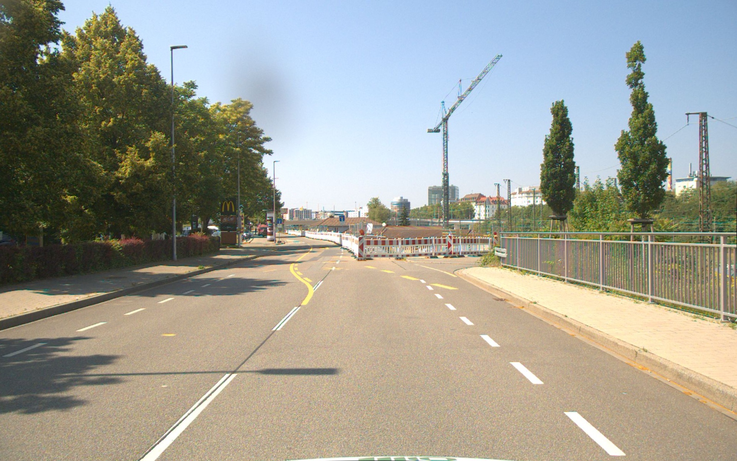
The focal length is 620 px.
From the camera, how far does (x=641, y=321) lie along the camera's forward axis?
9502 millimetres

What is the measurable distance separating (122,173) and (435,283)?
15906mm

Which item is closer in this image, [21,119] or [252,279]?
[21,119]

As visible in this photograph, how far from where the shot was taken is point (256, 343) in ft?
28.2

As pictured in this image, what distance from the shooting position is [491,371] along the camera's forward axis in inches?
272

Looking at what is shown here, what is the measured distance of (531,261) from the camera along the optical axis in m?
20.3

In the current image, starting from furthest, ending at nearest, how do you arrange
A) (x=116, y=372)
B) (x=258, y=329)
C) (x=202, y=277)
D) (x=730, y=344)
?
(x=202, y=277) → (x=258, y=329) → (x=730, y=344) → (x=116, y=372)

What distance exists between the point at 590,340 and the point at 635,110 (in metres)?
9.88

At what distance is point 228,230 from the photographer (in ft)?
194

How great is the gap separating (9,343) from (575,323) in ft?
28.0

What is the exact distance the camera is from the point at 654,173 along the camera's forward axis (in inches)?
649

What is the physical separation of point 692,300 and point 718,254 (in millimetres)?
1159

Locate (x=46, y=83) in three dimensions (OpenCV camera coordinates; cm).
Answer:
(-1039, -430, 1963)

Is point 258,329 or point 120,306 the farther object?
point 120,306

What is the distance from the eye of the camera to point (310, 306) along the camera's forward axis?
42.6ft

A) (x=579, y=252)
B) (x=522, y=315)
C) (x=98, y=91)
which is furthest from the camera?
(x=98, y=91)

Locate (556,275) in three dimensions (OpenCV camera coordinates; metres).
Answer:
(5.25, 1.33, 17.92)

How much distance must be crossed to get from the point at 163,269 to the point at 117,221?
17.4ft

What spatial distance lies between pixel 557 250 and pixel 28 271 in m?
14.8

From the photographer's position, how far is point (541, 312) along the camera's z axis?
1167 cm

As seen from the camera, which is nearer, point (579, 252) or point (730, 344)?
point (730, 344)

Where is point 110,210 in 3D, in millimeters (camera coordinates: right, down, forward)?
(-12112, -713, 28399)

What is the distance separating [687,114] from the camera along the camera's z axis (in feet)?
158
